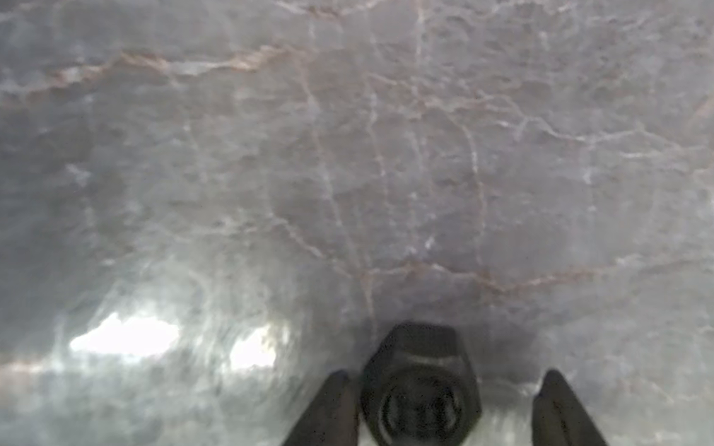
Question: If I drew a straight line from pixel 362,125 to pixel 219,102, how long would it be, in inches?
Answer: 1.0 in

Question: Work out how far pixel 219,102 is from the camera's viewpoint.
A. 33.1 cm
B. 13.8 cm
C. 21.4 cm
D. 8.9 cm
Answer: D

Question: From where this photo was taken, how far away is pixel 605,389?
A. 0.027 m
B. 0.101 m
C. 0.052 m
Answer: B

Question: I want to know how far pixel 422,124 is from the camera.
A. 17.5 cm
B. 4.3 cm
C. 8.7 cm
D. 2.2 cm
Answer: C

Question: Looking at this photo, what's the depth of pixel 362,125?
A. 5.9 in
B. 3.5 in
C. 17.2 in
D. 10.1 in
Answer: B

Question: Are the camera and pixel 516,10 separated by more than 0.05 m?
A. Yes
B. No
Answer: A

